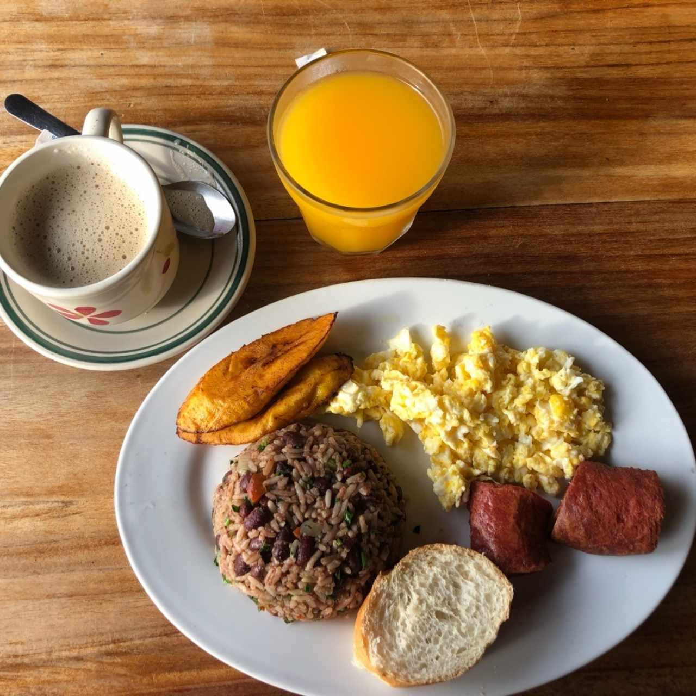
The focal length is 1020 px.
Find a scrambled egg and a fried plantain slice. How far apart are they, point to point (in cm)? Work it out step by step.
Scrambled egg: at (482, 409), depth ≈ 53.0 cm
Fried plantain slice: at (285, 403), depth ≈ 52.4 cm
Gap across the image ≈ 10.1 cm
Depth gap = 53.0 - 52.4 = 0.6 cm
Distance = sqrt(gap across the image^2 + depth gap^2) = sqrt(10.1^2 + 0.6^2) = 10.1 cm
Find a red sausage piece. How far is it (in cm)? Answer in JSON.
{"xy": [611, 510], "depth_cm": 50.7}
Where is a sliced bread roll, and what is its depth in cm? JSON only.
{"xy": [430, 616], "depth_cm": 50.3}
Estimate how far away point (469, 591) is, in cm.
50.4
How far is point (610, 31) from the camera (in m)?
0.62
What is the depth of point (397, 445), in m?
0.55
